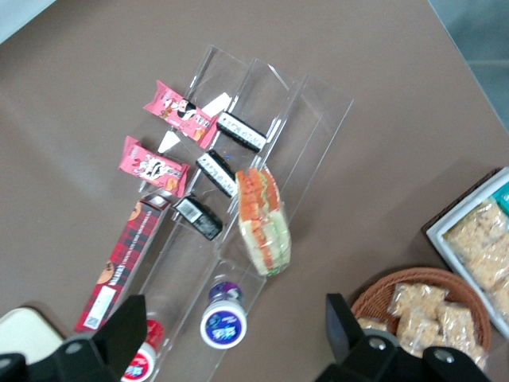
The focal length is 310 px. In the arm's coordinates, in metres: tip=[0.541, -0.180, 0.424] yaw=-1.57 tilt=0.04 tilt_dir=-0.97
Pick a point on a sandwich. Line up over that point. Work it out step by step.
Sandwich: pixel (262, 219)
Where the gripper would land: (244, 223)
Offset right in the picture ~ 0.021 m
Offset up in the picture ~ 0.004 m
Picture right, in the arm's axes = (cos(yaw), sin(yaw)) = (cos(-1.57), sin(-1.57)) = (0.001, -1.000)
Picture up, in the arm's axes = (-sin(yaw), cos(yaw)) = (1.000, 0.001)
Move = offset right * picture right + offset up * picture up = 0.021 * (0.001, -1.000) + 0.004 * (1.000, 0.001) = (0.004, -0.021) m
Goal = tip + move = (0.541, -0.180) + (0.004, -0.021) = (0.545, -0.201) m
Length of the move = sqrt(0.004**2 + (-0.021)**2) = 0.021 m
Already lined up (within 0.02 m)? 0.021 >= 0.02, so no
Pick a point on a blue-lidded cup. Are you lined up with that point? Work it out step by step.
Blue-lidded cup: pixel (223, 325)
Where the gripper would land: (244, 223)
Offset right in the picture ~ -0.027 m
Offset up in the picture ~ -0.128 m
Picture right, in the arm's axes = (cos(yaw), sin(yaw)) = (cos(-1.57), sin(-1.57)) = (0.001, -1.000)
Picture up, in the arm's axes = (-sin(yaw), cos(yaw)) = (1.000, 0.001)
Move = offset right * picture right + offset up * picture up = -0.027 * (0.001, -1.000) + (-0.128) * (1.000, 0.001) = (-0.128, 0.027) m
Goal = tip + move = (0.541, -0.180) + (-0.128, 0.027) = (0.413, -0.153) m
Length of the move = sqrt((-0.128)**2 + 0.027**2) = 0.131 m
Lined up (within 0.02 m)? 0.131 >= 0.02, so no
